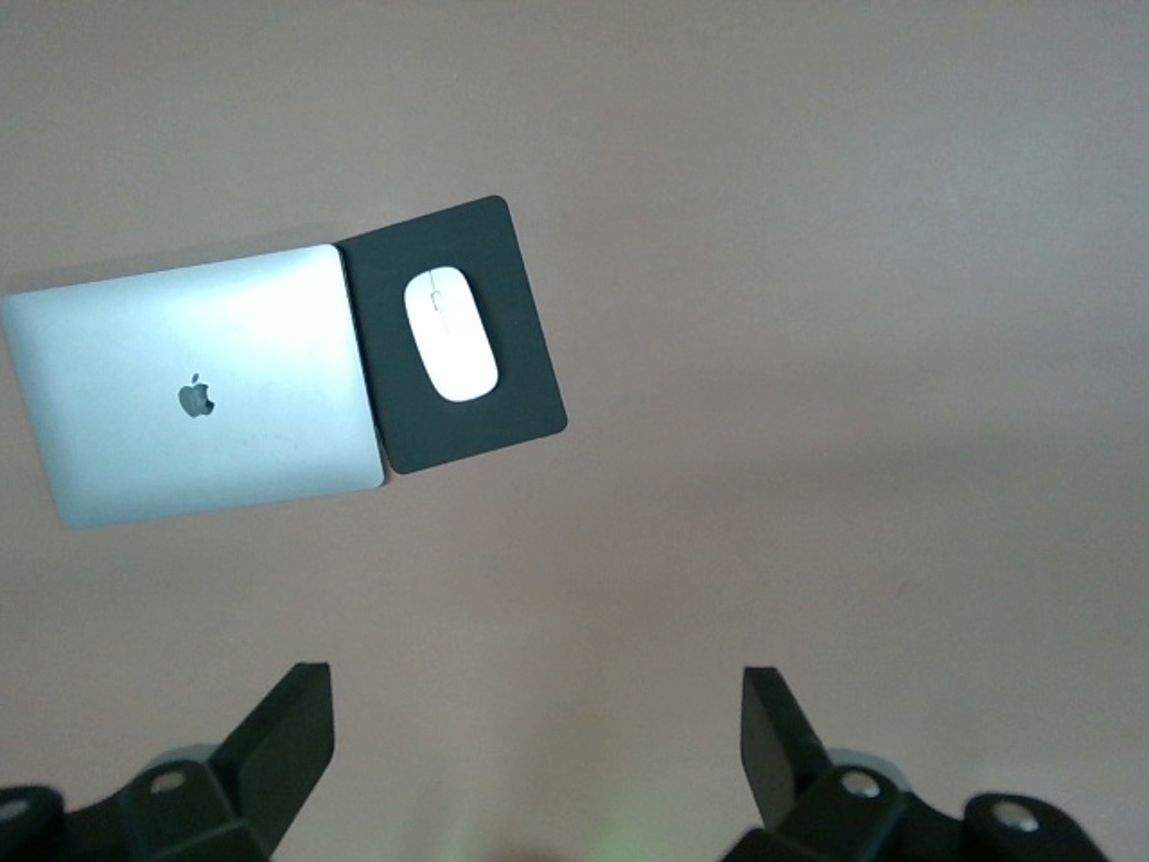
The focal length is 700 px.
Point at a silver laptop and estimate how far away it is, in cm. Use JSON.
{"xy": [198, 387], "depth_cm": 60.0}
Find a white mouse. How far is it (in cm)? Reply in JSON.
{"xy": [444, 318], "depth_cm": 58.1}
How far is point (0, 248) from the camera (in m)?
0.592
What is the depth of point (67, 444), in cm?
61.1
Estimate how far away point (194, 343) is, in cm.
59.3
